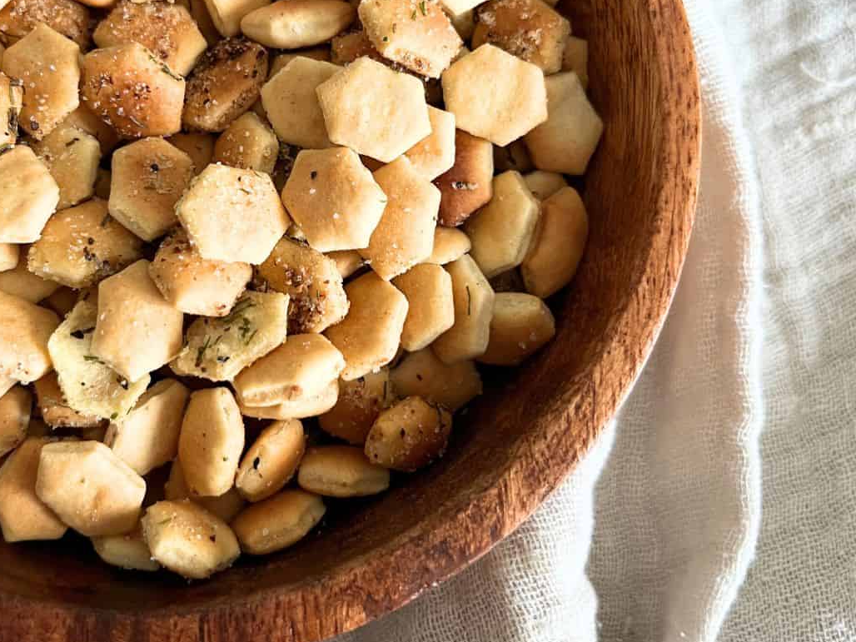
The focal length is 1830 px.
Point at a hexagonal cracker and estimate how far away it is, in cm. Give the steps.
Location: (44, 78)
Opposite edges: (42, 24), (46, 136)
Apparent size = √((46 - 42)² + (136 - 24)²) = 112 px
True size ≈ 1.8 cm
Distance from the camera = focal length · true size / apparent size = 1830 · 1.8 / 112 = 29.4 cm
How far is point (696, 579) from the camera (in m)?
0.34
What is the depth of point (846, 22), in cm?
38.2
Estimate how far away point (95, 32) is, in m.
0.30
